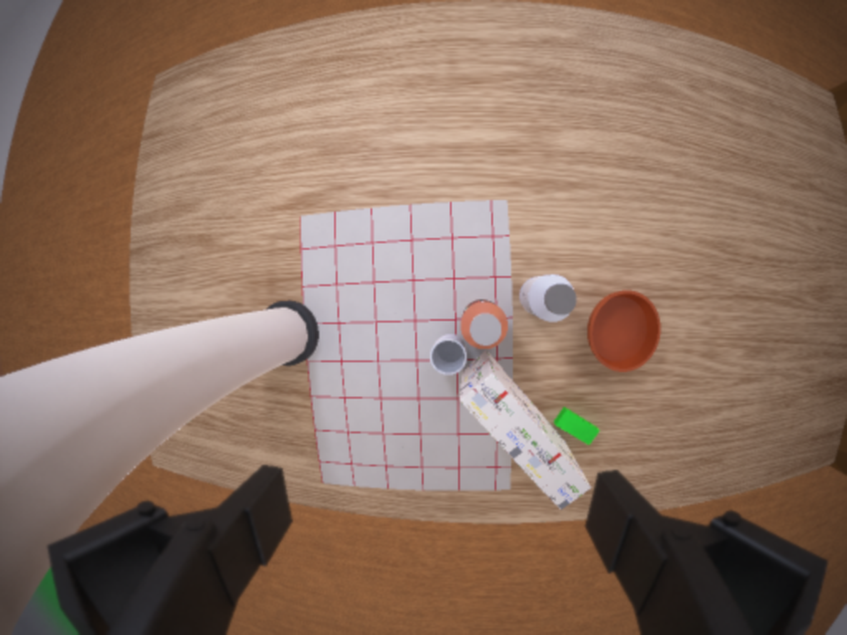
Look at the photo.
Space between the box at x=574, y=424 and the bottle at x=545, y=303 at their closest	126 millimetres
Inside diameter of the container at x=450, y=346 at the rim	37 millimetres
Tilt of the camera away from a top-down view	9 deg
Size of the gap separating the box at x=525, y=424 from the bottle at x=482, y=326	15 millimetres
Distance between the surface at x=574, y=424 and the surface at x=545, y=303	199 millimetres
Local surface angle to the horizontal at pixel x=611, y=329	0 deg
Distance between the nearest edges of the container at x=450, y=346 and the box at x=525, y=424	11 millimetres
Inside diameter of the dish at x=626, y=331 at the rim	94 millimetres
